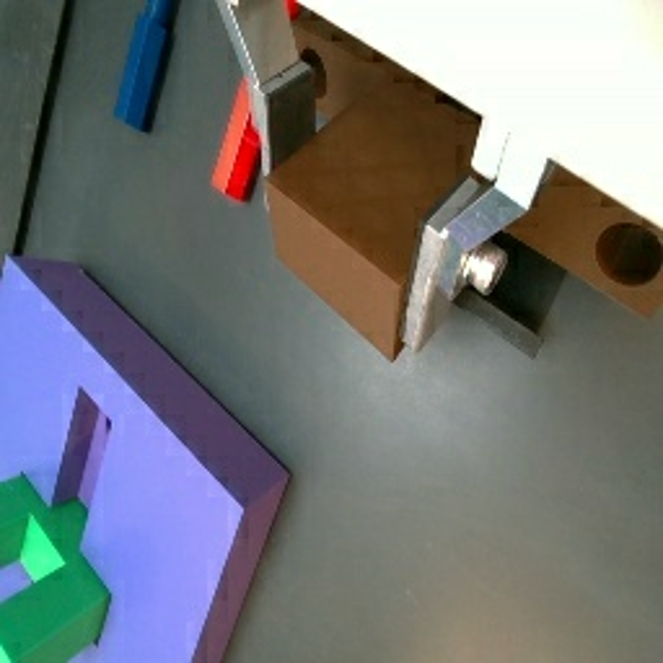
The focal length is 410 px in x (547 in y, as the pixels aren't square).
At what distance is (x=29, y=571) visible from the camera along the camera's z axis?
270 mm

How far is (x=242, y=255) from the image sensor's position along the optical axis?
0.268m

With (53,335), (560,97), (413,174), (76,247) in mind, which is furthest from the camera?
(76,247)

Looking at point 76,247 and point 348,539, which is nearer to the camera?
point 348,539

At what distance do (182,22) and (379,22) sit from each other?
0.261m

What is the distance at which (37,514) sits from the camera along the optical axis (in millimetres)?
271

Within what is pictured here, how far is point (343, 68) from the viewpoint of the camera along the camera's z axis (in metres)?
0.189

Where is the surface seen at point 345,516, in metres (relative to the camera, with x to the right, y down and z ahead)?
(0.013, 0.082, 0.243)

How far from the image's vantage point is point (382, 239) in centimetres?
13.7

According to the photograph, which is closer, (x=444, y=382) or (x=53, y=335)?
(x=444, y=382)

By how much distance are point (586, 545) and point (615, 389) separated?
5.8 centimetres

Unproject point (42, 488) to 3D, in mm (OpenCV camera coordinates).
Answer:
(-194, 80, 278)

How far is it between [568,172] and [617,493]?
11.9 cm

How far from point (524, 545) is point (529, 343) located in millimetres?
93

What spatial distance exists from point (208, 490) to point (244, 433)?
0.048 metres

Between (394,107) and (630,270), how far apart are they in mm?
105

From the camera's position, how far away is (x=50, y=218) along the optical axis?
1.149 ft

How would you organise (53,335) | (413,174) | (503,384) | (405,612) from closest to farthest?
(413,174)
(503,384)
(405,612)
(53,335)

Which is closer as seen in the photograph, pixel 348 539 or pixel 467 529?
pixel 467 529

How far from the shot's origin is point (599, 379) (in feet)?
0.617

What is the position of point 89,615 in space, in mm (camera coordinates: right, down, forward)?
(-143, 128, 244)

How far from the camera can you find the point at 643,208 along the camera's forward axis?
0.201 feet

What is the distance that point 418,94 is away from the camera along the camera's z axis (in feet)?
0.590
